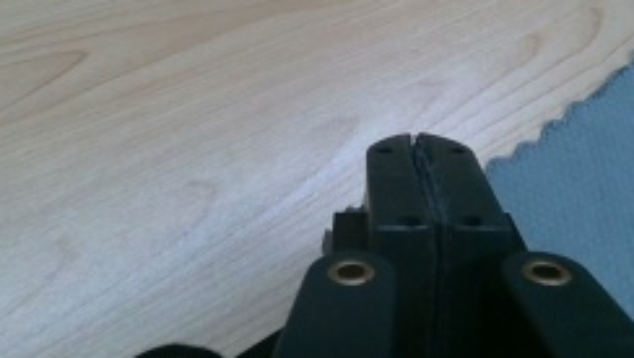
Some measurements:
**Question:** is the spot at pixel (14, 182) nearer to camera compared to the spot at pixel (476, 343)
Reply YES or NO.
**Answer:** NO.

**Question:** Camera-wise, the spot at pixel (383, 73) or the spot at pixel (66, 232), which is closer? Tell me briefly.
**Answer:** That's the spot at pixel (66, 232).

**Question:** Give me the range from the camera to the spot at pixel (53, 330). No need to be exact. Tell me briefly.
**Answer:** Estimated at 155 mm.

